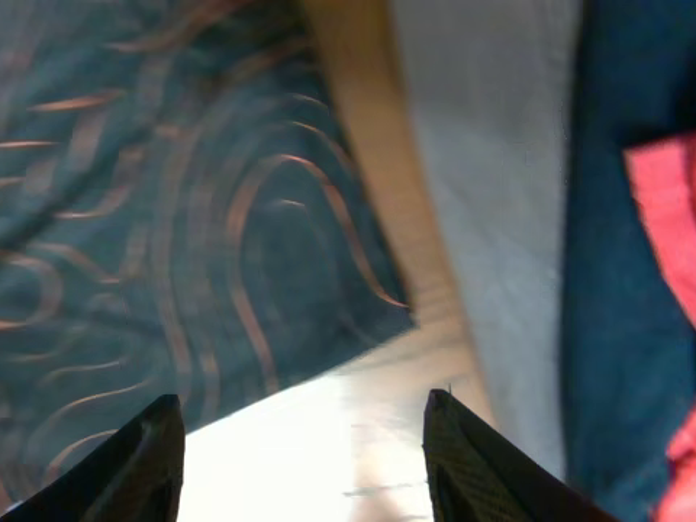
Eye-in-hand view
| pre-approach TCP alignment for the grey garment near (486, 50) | Right by 0.073 m / up by 0.070 m |
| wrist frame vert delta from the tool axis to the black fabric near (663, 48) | Up by 0.070 m |
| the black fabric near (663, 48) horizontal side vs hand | Right |
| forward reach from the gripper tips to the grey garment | 0.131 m |
